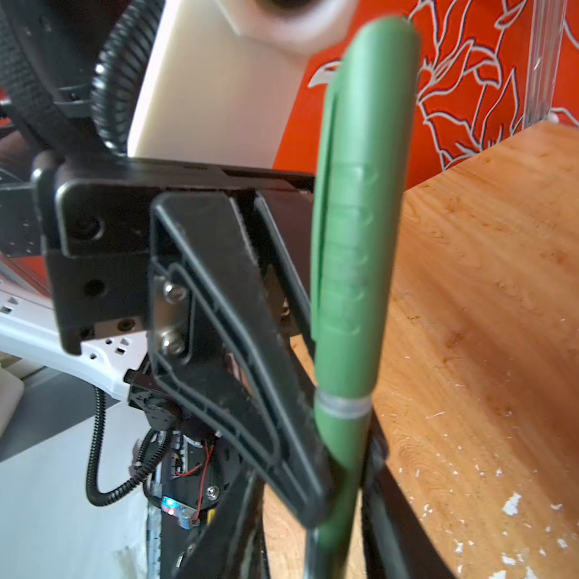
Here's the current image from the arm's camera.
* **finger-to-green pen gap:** 9.1 centimeters
